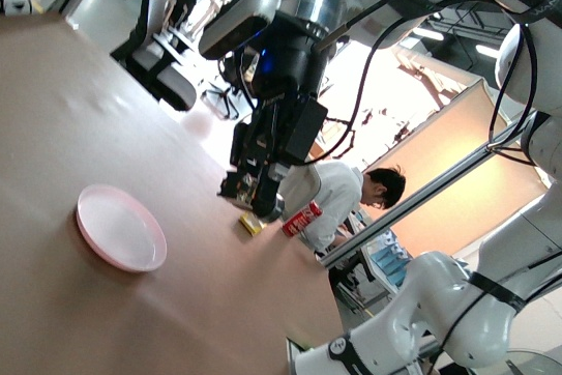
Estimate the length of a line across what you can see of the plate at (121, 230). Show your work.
Actual span ≈ 19.1 cm
Edge pixels: (82, 191), (158, 267)
Apparent span = √((158 - 82)² + (267 - 191)²) = 107 px
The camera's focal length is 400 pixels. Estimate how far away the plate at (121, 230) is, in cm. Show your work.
Depth = focal length × actual span / apparent span = 400 × 19.1 / 107 = 71.4 cm
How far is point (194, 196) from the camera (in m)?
1.086
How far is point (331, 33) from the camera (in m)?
0.449
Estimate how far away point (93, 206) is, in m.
0.725
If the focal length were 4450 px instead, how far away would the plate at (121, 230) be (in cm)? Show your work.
Depth = focal length × actual span / apparent span = 4450 × 19.1 / 107 = 794.3 cm
